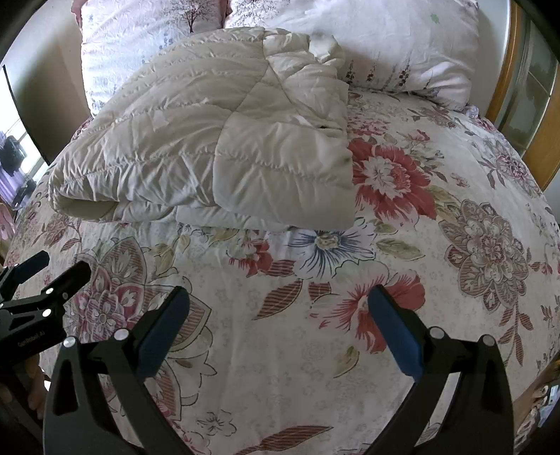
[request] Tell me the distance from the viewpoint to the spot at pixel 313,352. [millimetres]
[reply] 113 millimetres.
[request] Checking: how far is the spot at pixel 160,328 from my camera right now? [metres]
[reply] 0.073 metres.
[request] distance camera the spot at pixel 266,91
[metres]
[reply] 0.146 metres.
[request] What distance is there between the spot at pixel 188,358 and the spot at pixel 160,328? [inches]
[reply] 2.3 inches.
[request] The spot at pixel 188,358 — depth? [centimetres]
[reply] 11.2 centimetres.
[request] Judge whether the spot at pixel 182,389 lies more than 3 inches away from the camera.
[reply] Yep.
